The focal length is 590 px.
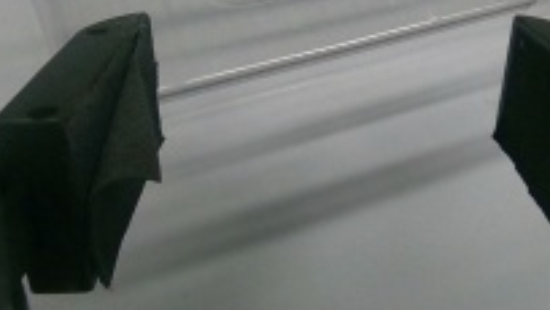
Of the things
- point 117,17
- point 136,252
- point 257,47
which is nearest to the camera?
point 117,17

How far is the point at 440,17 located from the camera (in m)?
0.173

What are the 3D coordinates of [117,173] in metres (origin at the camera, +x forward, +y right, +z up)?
(0.090, -0.023, -0.003)

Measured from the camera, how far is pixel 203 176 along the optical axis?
5.74 inches

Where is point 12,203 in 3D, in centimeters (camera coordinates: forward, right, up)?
(7.8, -3.4, -0.6)

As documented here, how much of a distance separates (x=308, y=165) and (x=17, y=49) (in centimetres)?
8.1

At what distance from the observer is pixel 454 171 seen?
6.05 inches

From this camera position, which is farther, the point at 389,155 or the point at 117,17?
the point at 389,155

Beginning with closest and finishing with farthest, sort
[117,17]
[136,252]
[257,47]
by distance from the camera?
[117,17] → [136,252] → [257,47]

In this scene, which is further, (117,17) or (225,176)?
(225,176)

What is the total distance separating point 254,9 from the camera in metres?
0.165

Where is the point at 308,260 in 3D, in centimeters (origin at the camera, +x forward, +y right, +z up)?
(14.0, 0.8, -2.4)

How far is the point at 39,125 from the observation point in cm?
7.4

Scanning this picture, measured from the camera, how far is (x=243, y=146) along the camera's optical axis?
0.150 metres

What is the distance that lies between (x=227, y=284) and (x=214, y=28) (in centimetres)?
6.9

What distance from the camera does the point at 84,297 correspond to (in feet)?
0.433

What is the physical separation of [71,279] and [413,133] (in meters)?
0.101

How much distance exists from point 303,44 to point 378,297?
0.071 meters

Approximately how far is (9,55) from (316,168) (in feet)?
0.277

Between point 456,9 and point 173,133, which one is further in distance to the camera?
point 456,9

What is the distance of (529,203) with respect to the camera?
152 millimetres

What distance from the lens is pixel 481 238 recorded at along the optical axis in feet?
0.481
